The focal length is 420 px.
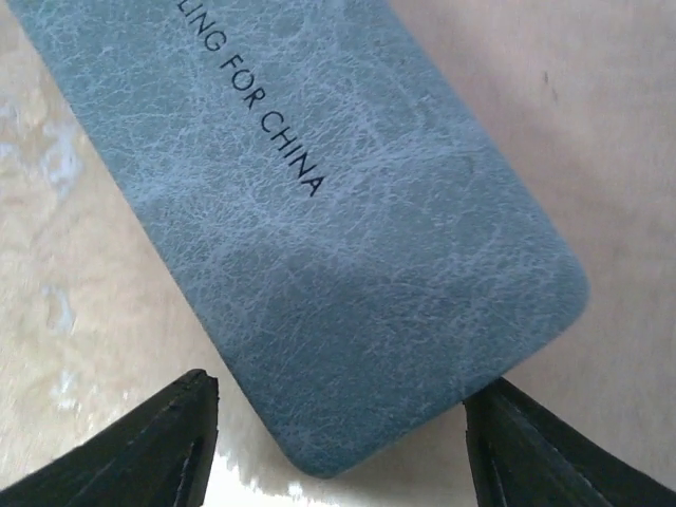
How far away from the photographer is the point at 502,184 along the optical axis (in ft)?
0.24

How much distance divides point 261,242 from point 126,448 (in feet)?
0.13

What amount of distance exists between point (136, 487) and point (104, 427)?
6.1 cm

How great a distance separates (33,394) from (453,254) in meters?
0.12

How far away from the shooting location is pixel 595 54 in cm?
10.7

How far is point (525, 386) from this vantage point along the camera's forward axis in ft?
0.34

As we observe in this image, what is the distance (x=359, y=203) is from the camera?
76 millimetres

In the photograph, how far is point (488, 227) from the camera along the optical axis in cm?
7.3

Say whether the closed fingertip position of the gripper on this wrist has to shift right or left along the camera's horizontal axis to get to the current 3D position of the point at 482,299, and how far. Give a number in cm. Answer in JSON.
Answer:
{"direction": "right", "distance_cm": 2.5}

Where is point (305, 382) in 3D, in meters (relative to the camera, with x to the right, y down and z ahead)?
(-0.006, 0.024, 0.074)

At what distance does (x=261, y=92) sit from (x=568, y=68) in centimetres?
8.2

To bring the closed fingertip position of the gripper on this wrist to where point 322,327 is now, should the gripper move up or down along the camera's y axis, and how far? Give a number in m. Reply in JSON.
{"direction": "up", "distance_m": 0.019}

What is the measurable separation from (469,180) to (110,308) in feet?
0.33

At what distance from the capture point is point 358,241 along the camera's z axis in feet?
0.25

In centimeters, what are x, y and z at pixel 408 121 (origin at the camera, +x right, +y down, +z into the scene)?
(1.3, -2.4, 7.6)

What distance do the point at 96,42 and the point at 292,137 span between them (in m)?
0.05

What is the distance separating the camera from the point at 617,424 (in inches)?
3.96

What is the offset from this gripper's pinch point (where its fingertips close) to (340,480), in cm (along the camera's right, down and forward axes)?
(0.0, 2.6, 1.1)

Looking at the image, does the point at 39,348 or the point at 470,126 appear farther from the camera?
the point at 39,348

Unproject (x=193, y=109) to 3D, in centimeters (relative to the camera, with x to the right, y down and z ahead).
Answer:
(-2.8, -2.8, 8.0)

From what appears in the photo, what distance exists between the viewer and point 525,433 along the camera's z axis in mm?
69

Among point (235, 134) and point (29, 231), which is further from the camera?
point (29, 231)

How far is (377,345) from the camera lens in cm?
7.4

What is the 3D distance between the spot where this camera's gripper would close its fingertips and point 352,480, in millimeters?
28

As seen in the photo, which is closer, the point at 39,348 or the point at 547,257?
the point at 547,257
